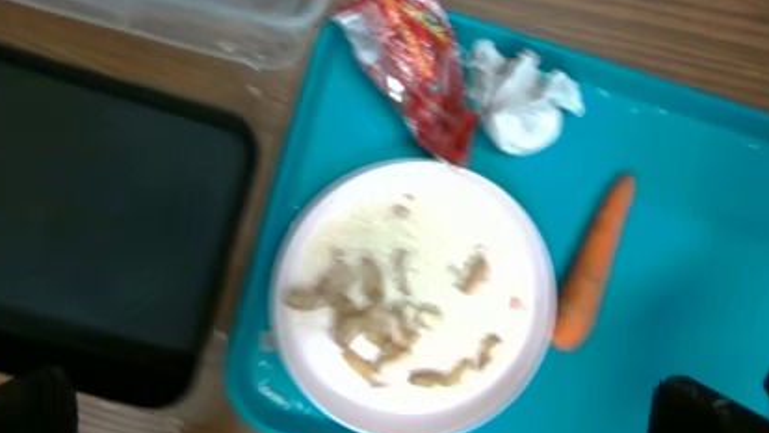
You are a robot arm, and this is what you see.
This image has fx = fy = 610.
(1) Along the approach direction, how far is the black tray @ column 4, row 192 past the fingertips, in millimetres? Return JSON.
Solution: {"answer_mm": 273}
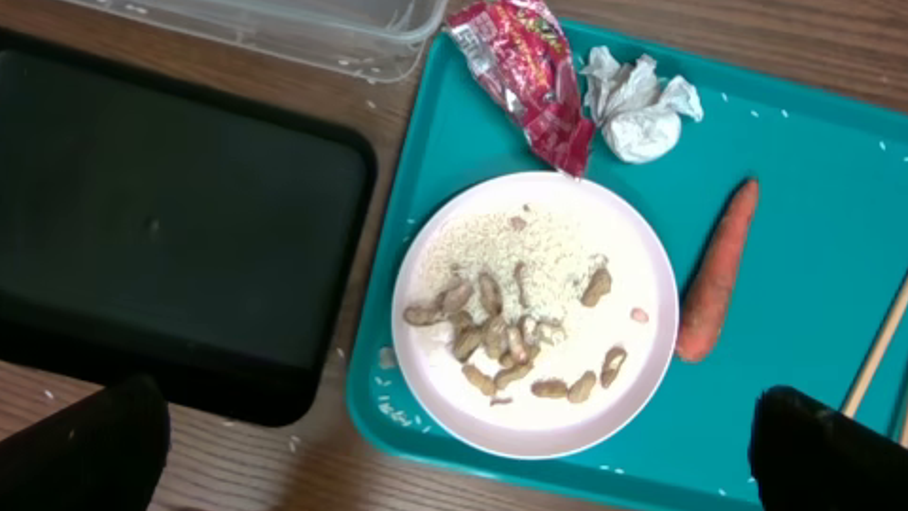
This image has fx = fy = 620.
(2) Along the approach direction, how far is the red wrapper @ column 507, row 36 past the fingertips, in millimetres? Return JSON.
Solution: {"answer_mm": 318}
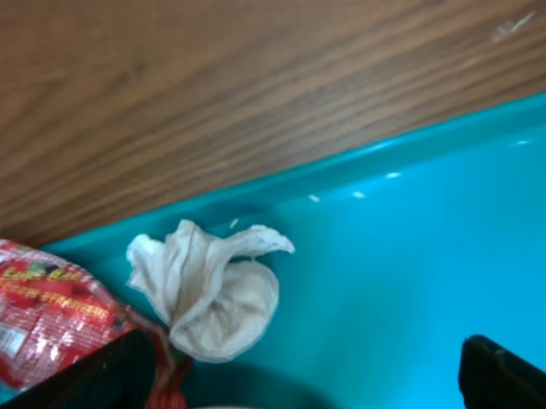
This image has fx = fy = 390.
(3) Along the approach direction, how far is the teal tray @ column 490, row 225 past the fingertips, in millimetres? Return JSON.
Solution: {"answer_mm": 117}
